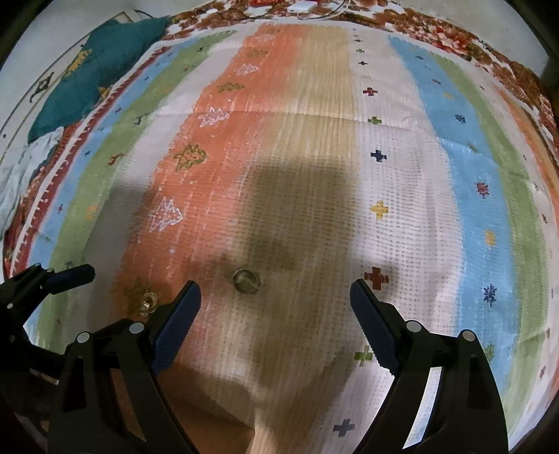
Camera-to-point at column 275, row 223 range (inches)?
Roughly 6.7 inches.
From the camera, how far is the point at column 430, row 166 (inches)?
Roughly 6.8 inches.
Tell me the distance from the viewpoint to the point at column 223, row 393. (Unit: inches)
Roughly 4.9 inches.
